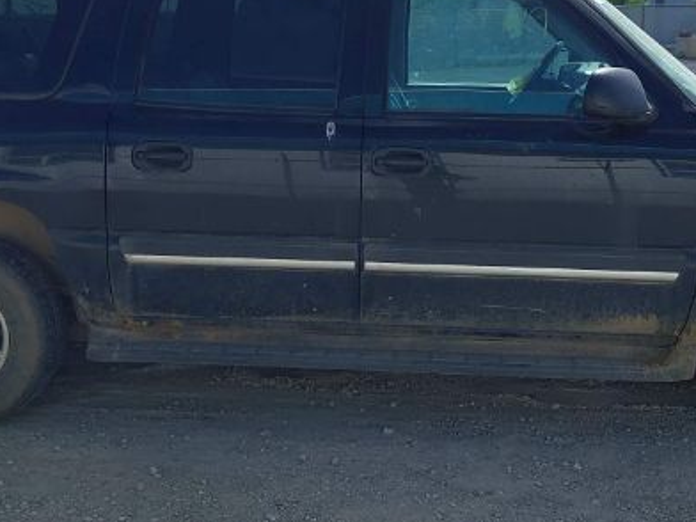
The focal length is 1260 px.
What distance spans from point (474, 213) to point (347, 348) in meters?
0.79

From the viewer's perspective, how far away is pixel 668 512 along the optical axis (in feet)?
14.7

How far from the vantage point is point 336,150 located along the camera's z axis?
496cm

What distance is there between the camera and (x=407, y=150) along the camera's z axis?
16.2 ft

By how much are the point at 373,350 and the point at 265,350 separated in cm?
45

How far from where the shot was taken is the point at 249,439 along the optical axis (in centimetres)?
517

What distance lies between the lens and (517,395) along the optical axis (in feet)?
18.7

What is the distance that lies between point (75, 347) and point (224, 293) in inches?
59.2

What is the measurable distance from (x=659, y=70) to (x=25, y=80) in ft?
8.45

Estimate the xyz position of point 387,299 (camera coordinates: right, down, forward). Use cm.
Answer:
(16, 15, 507)

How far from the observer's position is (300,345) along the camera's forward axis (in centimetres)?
524

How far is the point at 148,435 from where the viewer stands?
5200 millimetres

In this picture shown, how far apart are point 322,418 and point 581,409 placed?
44.5 inches

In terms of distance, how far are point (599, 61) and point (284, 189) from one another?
136 centimetres

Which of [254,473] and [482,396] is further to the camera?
[482,396]

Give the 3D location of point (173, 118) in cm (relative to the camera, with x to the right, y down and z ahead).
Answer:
(-71, -58, 505)

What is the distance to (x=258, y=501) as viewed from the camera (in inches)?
180

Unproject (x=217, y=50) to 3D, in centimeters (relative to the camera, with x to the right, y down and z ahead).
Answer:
(-54, -86, 511)

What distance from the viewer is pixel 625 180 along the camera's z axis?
4.88 meters
